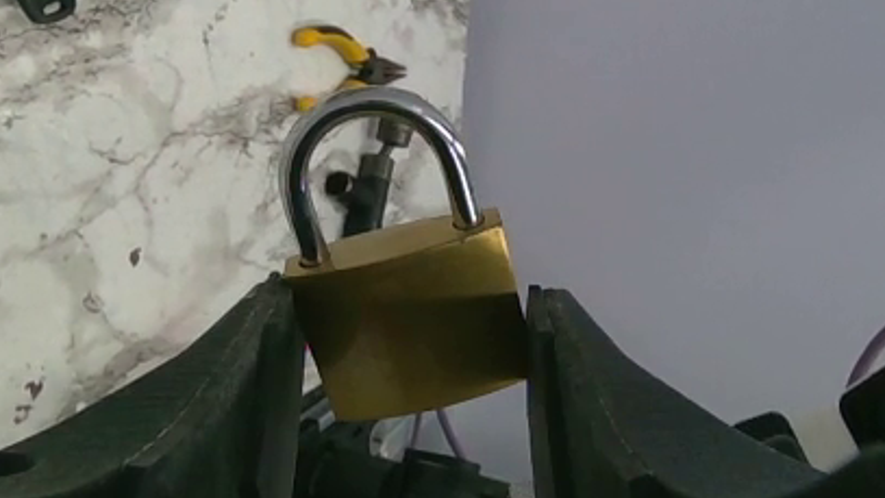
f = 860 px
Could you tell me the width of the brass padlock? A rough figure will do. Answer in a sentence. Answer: The breadth of the brass padlock is about 36 millimetres.
